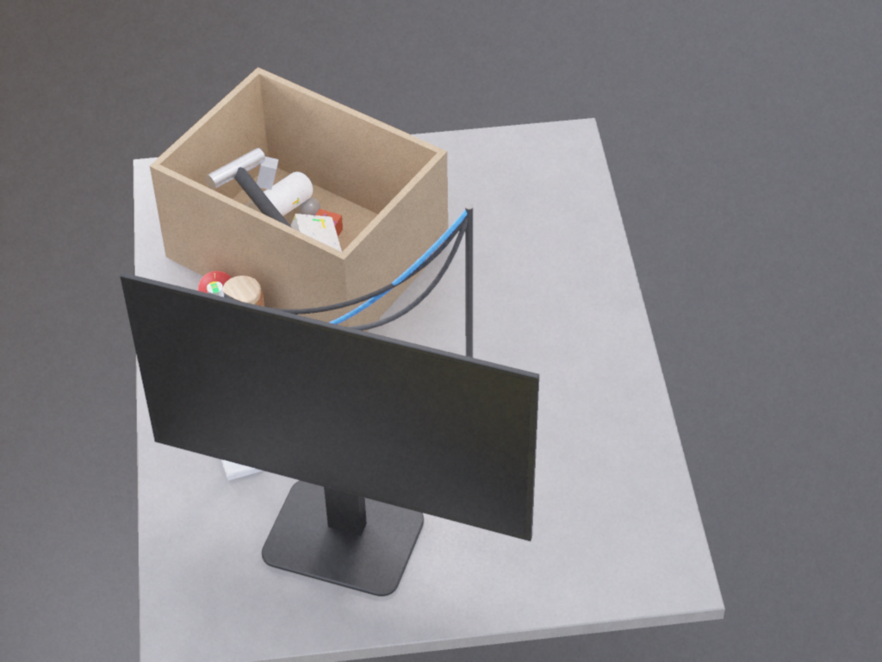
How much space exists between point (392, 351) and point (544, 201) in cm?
94.2

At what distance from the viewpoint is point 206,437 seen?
8.926 ft

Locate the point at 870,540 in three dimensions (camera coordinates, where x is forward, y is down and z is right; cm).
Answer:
(376.1, 43.2, 88.7)

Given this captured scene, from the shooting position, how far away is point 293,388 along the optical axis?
2.559 metres

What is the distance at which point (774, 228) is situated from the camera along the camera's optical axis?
4.362 meters

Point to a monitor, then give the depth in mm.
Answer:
(338, 427), 2593 mm

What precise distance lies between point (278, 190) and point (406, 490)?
73.8cm

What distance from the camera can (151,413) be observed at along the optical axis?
107.17 inches

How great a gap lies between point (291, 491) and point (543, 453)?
40.6 centimetres

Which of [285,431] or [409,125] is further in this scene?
[409,125]

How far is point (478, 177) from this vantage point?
333.9 centimetres

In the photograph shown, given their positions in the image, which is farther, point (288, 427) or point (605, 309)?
point (605, 309)

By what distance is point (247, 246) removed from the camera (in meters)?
3.036

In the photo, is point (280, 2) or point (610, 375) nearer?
point (610, 375)

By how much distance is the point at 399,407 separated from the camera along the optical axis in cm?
251.2

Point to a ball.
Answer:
[309, 207]

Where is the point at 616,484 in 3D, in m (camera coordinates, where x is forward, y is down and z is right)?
(2.872, 0.241, 0.277)

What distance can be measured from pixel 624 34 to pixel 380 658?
6.570 ft

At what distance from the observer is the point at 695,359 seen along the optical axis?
4091 mm
